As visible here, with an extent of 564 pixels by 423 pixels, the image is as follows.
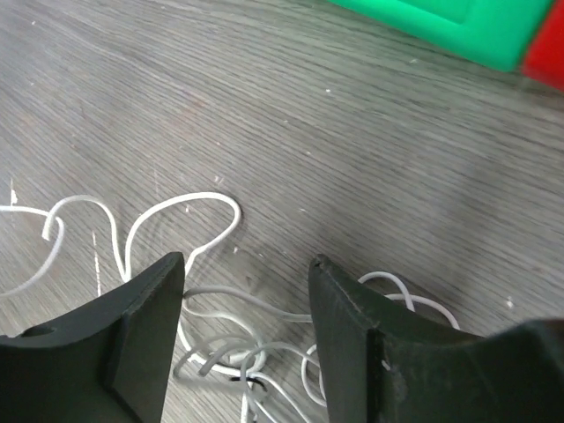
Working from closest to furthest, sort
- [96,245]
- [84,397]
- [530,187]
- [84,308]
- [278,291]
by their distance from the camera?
[84,397]
[84,308]
[530,187]
[278,291]
[96,245]

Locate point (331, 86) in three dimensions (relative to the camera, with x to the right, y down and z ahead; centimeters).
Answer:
(2.0, -5.0, 15.5)

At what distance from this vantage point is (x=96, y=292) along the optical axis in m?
0.213

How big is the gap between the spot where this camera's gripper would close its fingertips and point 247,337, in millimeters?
39

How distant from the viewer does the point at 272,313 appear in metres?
0.161

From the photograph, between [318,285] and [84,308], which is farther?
[318,285]

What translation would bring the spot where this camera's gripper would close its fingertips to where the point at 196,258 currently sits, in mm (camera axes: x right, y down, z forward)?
(-26, 3, 33)

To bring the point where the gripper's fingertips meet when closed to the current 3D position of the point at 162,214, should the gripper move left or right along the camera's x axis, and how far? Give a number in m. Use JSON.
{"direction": "left", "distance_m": 0.047}

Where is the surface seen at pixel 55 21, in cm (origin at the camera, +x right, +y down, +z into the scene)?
(-15.6, -13.1, 24.9)

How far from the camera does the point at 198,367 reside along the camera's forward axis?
17.7cm

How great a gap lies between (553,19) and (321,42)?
8.6 cm

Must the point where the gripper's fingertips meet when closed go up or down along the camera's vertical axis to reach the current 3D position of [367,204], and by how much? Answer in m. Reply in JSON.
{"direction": "up", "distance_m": 0.023}

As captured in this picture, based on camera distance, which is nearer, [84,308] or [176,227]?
[84,308]

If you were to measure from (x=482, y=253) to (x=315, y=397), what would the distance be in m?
0.082

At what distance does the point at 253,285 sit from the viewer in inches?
6.53

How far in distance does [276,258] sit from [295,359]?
4.2 centimetres

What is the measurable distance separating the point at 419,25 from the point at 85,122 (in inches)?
7.77

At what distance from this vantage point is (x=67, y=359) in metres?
0.055

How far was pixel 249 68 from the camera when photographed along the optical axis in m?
0.174

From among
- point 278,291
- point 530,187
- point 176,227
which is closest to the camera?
point 530,187

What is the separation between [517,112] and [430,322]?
81 mm

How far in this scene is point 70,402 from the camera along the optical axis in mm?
57

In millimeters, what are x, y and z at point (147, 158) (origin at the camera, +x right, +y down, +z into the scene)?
(-72, -29, 200)

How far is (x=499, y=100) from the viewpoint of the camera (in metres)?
0.129

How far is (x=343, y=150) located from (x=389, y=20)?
4.8 centimetres

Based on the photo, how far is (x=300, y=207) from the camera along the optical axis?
6.23 inches

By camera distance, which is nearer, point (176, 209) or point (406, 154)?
point (406, 154)
